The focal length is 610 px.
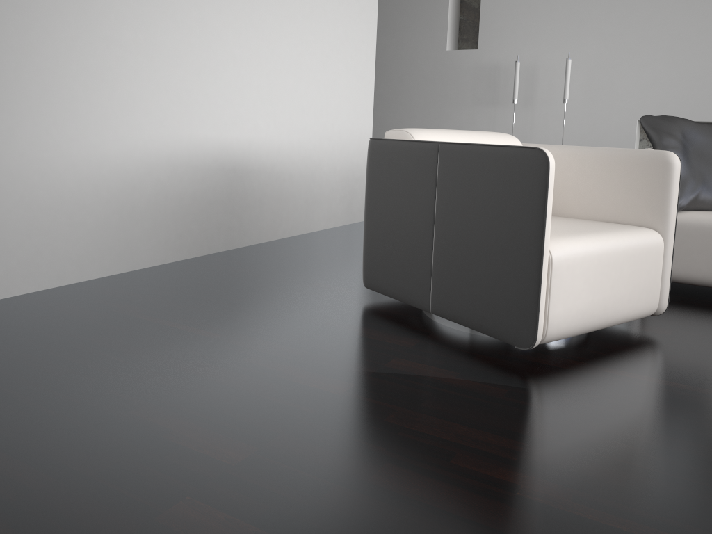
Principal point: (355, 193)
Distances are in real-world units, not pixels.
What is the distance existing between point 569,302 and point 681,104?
12.2 feet

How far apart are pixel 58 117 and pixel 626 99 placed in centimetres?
434

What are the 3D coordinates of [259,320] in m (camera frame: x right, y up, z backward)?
(-0.35, -0.45, -2.18)

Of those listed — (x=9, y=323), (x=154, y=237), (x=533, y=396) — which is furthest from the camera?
(x=154, y=237)

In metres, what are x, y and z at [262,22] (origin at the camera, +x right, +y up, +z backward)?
(-0.53, 0.97, -3.47)

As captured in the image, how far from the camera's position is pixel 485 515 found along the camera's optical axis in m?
1.11

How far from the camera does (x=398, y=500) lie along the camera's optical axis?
1146 mm

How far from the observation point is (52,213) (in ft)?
8.06

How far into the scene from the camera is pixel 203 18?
3.08 m

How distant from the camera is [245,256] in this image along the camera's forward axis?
3.25 m

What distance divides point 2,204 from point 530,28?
14.8 feet

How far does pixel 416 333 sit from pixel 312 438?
0.81 m

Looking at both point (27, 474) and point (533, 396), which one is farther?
point (533, 396)

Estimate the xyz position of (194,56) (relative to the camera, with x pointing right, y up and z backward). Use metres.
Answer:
(-0.80, 0.68, -3.05)

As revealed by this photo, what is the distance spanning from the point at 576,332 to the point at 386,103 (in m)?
4.48

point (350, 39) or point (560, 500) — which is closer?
point (560, 500)

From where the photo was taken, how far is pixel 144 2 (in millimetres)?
2759

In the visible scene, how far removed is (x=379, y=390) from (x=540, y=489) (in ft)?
1.73

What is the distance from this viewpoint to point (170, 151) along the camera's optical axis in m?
2.97

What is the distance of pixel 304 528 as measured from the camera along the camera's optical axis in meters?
1.05

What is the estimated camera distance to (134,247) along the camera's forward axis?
283 centimetres

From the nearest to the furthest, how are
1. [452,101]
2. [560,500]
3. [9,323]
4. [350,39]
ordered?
[560,500]
[9,323]
[350,39]
[452,101]

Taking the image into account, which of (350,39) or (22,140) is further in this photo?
(350,39)
